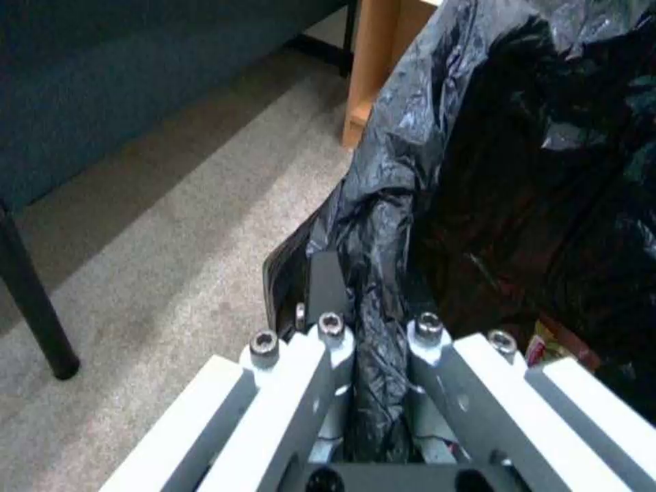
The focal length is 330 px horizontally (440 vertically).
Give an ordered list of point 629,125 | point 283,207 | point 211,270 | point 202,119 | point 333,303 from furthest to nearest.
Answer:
point 202,119, point 283,207, point 211,270, point 629,125, point 333,303

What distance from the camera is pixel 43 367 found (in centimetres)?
41.5

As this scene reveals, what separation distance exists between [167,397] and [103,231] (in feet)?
0.914

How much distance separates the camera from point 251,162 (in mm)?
724

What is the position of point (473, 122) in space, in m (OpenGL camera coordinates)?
(0.070, 0.044, -0.158)

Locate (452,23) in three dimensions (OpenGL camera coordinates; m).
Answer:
(0.048, 0.064, -0.127)

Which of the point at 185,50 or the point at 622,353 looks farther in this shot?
the point at 185,50

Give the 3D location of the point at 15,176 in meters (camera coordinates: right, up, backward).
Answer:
(-0.272, 0.045, -0.288)

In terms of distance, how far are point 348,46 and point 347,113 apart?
396 millimetres

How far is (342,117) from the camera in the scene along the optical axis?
89.1 centimetres

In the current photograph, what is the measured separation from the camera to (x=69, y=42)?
11.59 inches

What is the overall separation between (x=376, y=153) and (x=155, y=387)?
0.411 metres

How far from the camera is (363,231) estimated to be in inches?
4.45

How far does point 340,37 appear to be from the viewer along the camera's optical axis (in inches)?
43.38

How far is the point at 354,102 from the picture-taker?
762 millimetres

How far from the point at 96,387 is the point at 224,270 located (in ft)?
0.669

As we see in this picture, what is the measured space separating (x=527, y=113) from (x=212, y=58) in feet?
1.418

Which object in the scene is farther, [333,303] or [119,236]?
[119,236]

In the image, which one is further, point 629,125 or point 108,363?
point 108,363

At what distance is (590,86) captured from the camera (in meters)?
0.147

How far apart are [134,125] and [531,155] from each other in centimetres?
39.9

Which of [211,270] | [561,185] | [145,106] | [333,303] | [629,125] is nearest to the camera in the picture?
[333,303]

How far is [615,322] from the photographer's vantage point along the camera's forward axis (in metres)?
0.193
